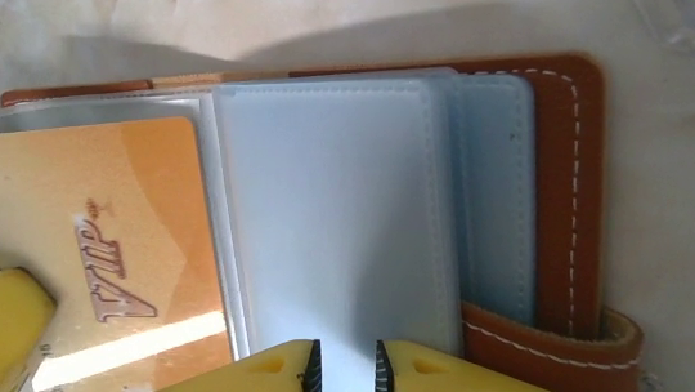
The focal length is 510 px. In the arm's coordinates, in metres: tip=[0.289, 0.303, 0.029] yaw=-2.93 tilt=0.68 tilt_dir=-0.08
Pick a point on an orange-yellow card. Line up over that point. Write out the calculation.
Orange-yellow card: at (97, 206)
Where the gripper would land: (365, 353)
Error right in the picture: about -0.070 m
Error up in the picture: about 0.019 m
Picture right, in the arm's axes = (cos(yaw), sin(yaw)) = (cos(-2.93), sin(-2.93)) = (-0.978, -0.210)
Picture up, in the arm's axes = (-sin(yaw), cos(yaw)) = (0.210, -0.978)
Move = error right * picture right + error up * picture up = -0.070 * (-0.978, -0.210) + 0.019 * (0.210, -0.978) = (0.072, -0.004) m
Target = tip + move = (0.289, 0.303) + (0.072, -0.004) = (0.361, 0.299) m
Distance to move = sqrt(0.072^2 + (-0.004)^2) = 0.072 m
Lined up already (within 0.02 m)? 0.072 >= 0.02, so no
